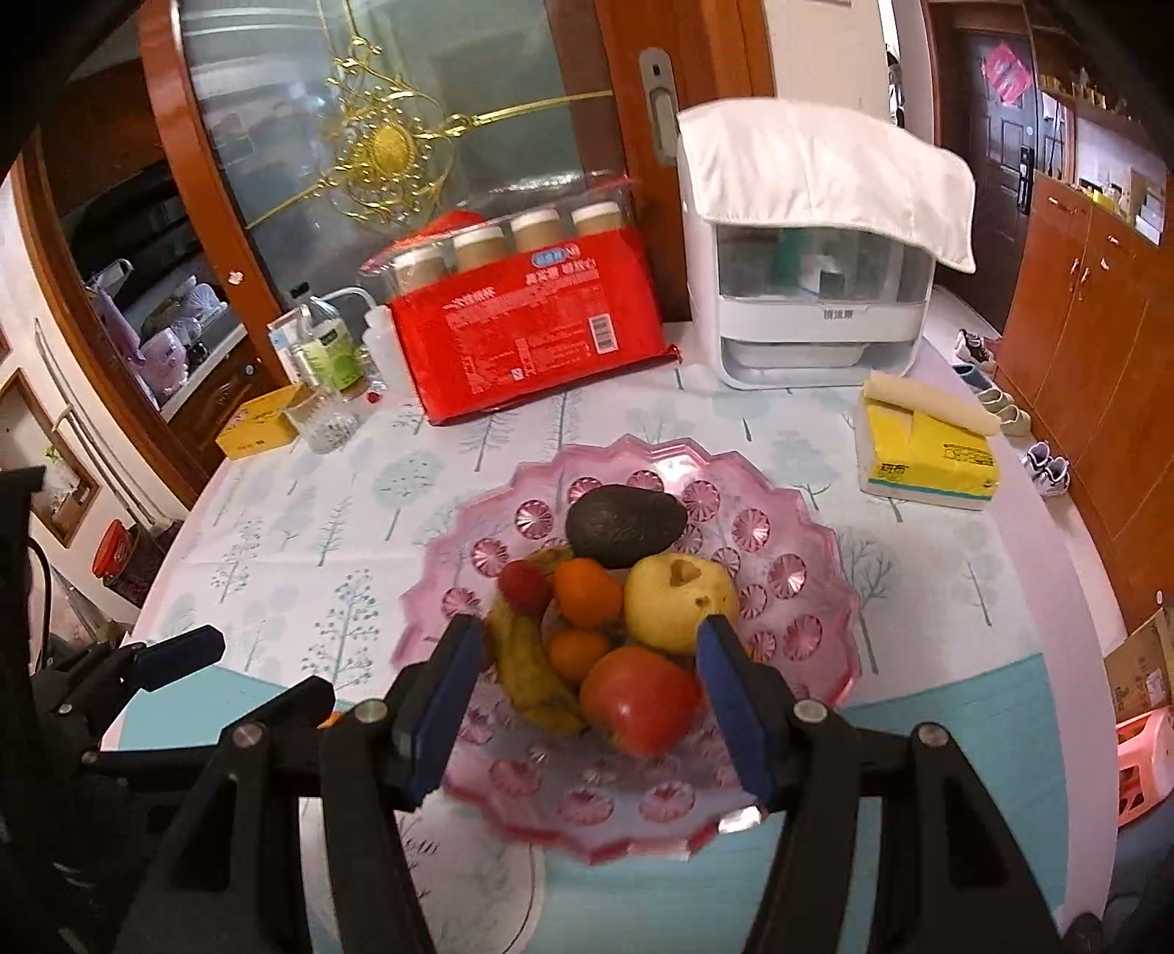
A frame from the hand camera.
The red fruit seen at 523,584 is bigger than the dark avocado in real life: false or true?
false
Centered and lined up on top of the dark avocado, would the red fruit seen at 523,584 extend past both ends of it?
no
